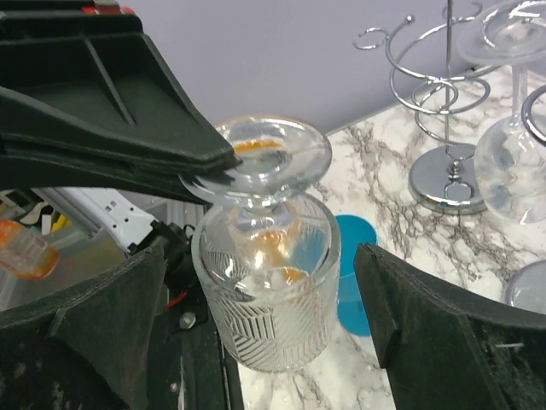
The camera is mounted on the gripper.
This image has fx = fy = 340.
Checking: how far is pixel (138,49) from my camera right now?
about 14 cm
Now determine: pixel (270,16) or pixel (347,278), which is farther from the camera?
pixel (270,16)
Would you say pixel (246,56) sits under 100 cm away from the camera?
yes
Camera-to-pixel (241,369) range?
about 48 cm
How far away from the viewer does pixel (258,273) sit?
about 14 cm
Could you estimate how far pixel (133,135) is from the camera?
about 11 cm
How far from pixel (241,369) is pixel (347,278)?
about 24 cm
